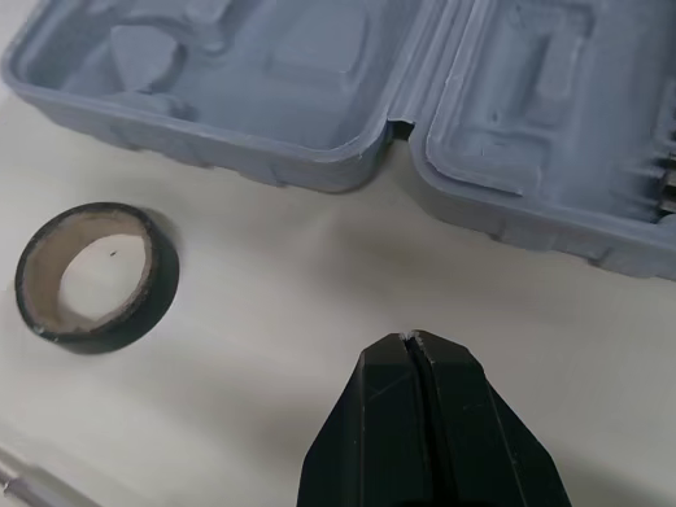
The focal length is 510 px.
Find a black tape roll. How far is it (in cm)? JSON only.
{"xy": [66, 234], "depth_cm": 15.2}
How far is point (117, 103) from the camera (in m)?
0.16
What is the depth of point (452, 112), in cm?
13.6
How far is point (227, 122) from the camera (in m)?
0.16
